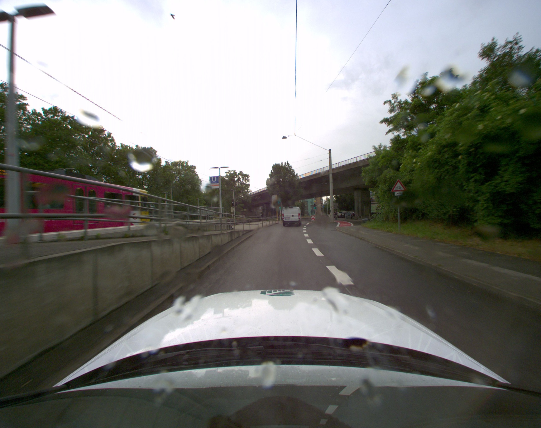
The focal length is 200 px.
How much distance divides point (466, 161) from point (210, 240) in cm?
936

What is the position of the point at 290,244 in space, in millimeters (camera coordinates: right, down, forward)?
(789, 1534, 9933)

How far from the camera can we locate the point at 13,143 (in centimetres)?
344

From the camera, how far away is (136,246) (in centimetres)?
345

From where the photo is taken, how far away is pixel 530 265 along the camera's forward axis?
15.5 ft

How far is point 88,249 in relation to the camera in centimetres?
255

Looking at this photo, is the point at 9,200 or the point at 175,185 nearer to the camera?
the point at 9,200

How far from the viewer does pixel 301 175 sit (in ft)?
158

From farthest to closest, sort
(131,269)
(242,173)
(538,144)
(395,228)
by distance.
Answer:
(242,173), (395,228), (538,144), (131,269)

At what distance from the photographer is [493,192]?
7.10m

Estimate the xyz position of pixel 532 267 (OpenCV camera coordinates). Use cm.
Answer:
(580, 122, 455)

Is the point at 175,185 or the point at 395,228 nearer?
the point at 395,228

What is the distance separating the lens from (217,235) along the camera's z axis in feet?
26.9

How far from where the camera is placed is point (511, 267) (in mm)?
4694

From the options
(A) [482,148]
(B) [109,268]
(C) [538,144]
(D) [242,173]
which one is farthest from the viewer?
(D) [242,173]

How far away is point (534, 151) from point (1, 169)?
406 inches

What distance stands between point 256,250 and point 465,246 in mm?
7601

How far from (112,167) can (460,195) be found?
38.1 metres

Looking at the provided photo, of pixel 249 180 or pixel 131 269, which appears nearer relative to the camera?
pixel 131 269

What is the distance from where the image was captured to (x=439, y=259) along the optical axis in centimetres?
581

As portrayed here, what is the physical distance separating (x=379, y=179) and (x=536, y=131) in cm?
960

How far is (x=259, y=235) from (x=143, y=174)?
3683cm

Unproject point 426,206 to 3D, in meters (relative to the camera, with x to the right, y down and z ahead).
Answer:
(8.67, -0.37, 11.52)
